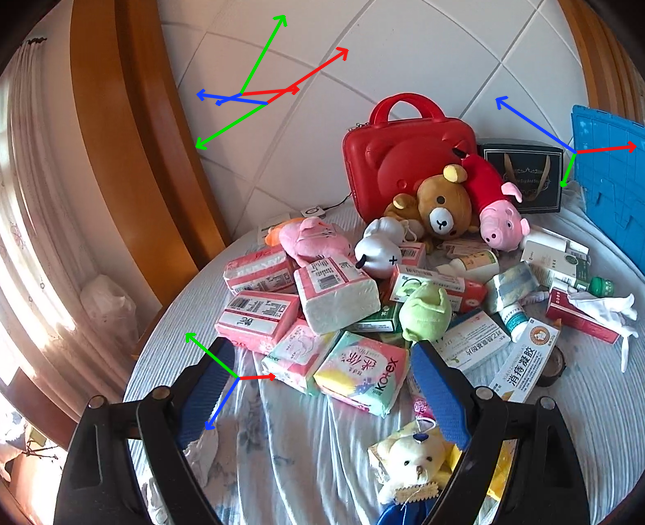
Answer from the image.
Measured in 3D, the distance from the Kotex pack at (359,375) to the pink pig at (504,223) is thirty-four centimetres.
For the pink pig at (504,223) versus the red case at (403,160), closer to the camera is the pink pig.
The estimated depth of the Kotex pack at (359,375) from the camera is twenty-three centimetres.
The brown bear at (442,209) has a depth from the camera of thirty-nine centimetres.
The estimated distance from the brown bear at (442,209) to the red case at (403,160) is thirteen centimetres.
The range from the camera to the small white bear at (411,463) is fourteen centimetres.
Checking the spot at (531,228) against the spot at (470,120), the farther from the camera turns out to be the spot at (470,120).
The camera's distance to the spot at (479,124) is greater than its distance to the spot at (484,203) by twenty-one centimetres.
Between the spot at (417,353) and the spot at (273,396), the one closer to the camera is the spot at (417,353).
